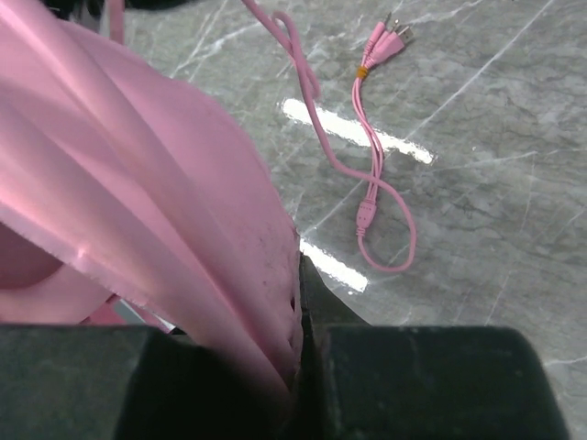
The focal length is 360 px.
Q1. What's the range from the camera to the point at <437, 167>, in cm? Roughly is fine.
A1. Approximately 33 cm

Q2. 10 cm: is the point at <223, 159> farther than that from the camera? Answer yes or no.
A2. No

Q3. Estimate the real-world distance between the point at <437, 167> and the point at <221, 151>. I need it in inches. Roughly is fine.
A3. Approximately 12 in

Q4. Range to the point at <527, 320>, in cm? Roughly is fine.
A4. Approximately 30 cm

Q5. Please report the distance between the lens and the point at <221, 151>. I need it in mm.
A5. Approximately 74 mm

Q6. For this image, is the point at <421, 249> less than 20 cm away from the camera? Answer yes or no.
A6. No

